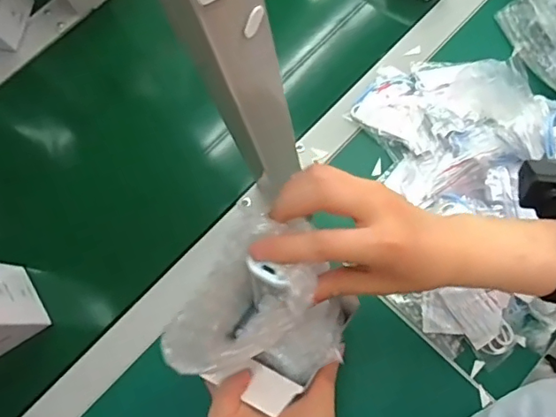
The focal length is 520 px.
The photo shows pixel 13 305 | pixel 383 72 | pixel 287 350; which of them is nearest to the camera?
pixel 287 350

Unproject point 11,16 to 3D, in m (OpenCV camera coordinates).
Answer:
(-0.302, -0.221, 0.626)

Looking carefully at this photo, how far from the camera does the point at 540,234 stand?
0.32m

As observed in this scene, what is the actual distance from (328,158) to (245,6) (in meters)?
0.34

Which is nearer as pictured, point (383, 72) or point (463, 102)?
point (463, 102)

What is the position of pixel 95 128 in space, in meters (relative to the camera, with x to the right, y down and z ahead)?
(-0.246, -0.110, 0.742)

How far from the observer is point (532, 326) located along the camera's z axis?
50.1 cm

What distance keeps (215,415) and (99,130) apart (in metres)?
0.52

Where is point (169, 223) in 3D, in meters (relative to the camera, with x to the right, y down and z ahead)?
(-0.154, 0.020, 0.783)

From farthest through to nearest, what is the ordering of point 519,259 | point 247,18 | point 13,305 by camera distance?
point 13,305
point 519,259
point 247,18

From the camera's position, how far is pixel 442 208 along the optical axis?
52.0 cm

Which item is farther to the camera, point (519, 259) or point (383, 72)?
point (383, 72)

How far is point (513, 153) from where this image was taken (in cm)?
49.9

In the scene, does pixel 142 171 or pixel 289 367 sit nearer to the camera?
pixel 289 367

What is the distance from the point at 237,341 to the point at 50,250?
19.75 inches

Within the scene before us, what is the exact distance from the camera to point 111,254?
765mm

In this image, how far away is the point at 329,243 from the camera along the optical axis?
27.9cm

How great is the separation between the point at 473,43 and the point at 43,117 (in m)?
0.56

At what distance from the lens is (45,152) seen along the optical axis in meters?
0.73

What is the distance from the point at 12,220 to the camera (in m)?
0.74

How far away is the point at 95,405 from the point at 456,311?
38.0 centimetres

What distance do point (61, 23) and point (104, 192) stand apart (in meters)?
0.23

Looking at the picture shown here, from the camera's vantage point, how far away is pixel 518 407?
0.45m
